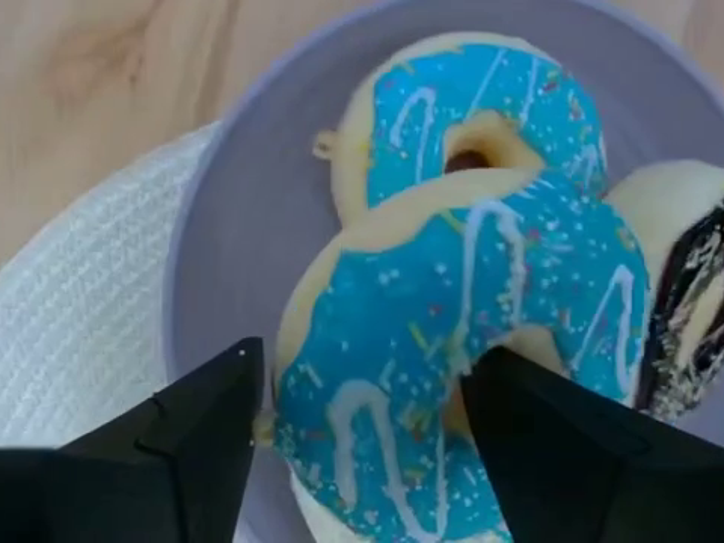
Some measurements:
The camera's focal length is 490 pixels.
**How far off is the spot at pixel (42, 420) from whoever took this picture? I need it in centimetres. Answer in a sentence.**
The distance between the lens and the spot at pixel (42, 420) is 14.3 centimetres.

**Depth of the spot at pixel (712, 113) from the viewer? I need it in centimetres. Answer in a sentence.**
Relative to the camera, the spot at pixel (712, 113) sits at a depth of 16.5 centimetres.

**is the camera less than 9 centimetres away from the spot at pixel (279, 305)**
no

**So how far is the spot at pixel (42, 420) from the spot at pixel (712, 113)? I need it in centimetres. Answer in a sentence.**
Going straight from the spot at pixel (42, 420) to the spot at pixel (712, 113) covers 23.3 centimetres.

**How far from the camera would you say the spot at pixel (21, 414) is? I need it in centimetres. Answer in a sentence.**
From where the picture was taken, the spot at pixel (21, 414) is about 14.1 centimetres away.

